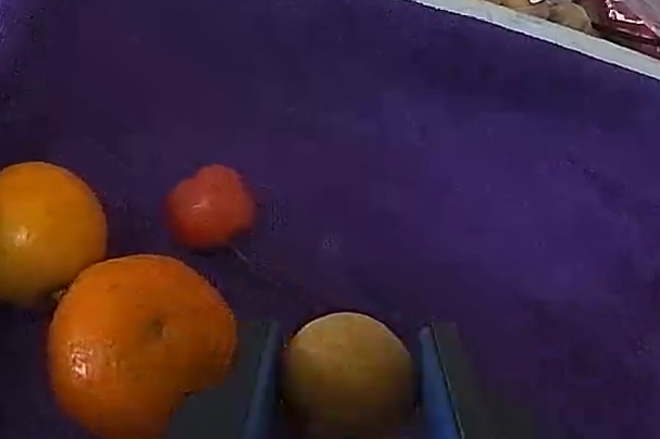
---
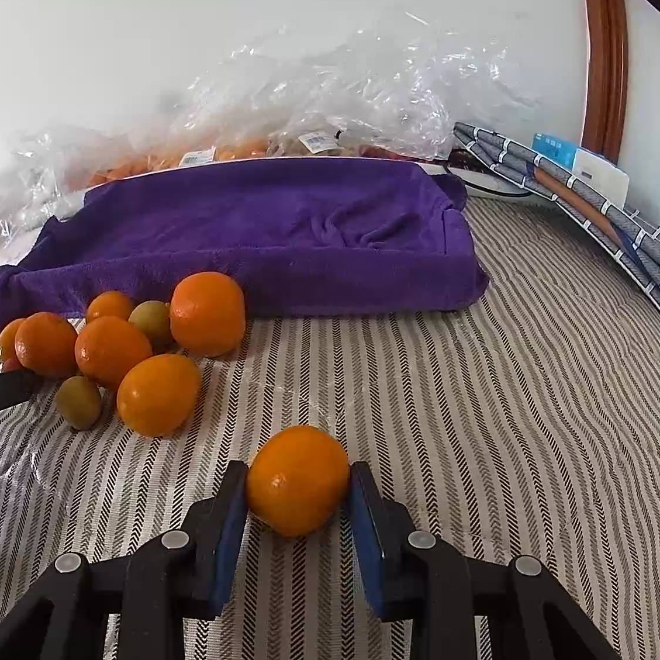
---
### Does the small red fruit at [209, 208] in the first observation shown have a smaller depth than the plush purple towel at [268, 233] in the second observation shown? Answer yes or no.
Yes

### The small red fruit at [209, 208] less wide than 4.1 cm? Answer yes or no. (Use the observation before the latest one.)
Yes

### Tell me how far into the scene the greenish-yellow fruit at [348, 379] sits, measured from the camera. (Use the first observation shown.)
Roughly 11.1 cm

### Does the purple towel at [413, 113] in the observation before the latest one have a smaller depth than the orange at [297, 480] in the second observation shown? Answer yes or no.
No

